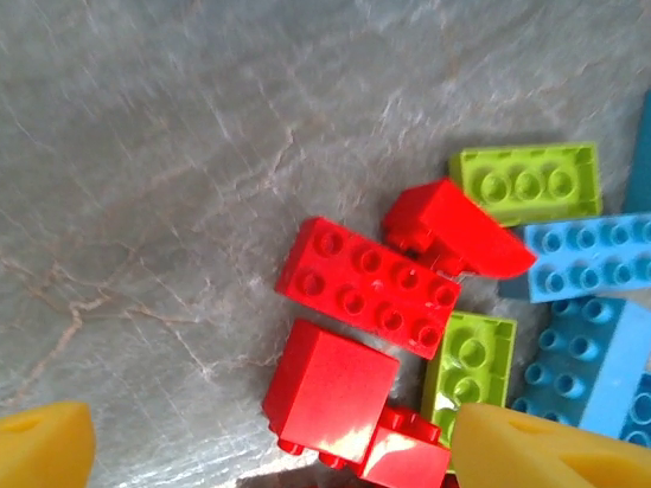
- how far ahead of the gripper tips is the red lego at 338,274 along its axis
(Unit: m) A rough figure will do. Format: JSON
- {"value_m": 0.08}
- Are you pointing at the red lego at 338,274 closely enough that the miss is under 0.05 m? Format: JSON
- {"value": true}
